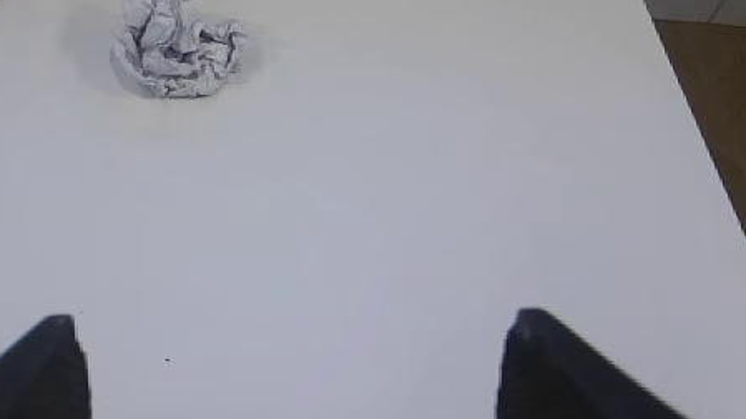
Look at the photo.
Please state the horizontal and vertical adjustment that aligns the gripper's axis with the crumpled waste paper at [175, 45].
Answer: Left 0.055m; down 0.047m
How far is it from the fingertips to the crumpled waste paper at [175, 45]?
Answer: About 0.324m
